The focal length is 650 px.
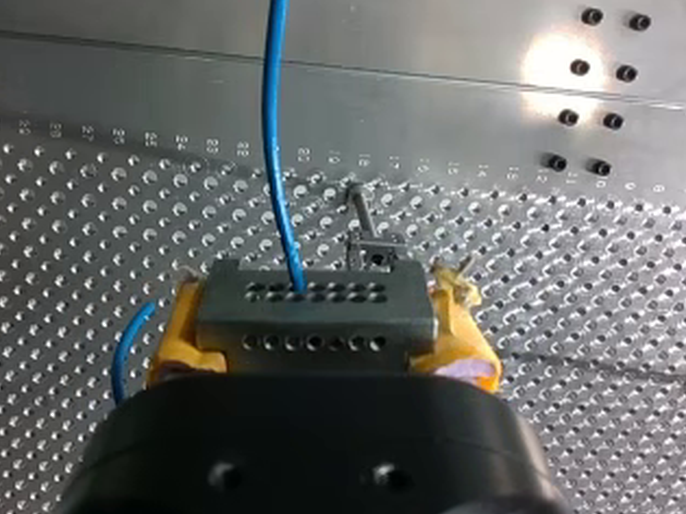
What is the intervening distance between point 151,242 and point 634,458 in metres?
0.414

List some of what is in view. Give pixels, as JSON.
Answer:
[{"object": "grey connector", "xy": [312, 308]}]

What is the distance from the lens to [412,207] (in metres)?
0.448

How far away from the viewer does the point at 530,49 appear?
16.33 inches

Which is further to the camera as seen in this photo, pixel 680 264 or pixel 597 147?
pixel 680 264

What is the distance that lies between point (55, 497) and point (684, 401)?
504 millimetres

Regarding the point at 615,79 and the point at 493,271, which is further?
the point at 493,271

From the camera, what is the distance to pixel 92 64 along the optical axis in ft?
1.319

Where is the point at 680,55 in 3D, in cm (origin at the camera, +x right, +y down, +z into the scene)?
(21.1, -12.6, 42.2)

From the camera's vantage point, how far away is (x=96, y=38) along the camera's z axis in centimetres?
39.7

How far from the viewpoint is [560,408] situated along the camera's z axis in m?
0.514

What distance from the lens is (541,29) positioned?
411mm

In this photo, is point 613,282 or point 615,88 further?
point 613,282

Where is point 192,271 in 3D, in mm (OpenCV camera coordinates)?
(-106, 10, 454)

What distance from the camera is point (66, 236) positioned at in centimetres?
44.1

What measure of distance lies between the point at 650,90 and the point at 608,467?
0.974ft

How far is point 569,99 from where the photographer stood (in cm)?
42.8

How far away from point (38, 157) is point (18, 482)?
0.270m
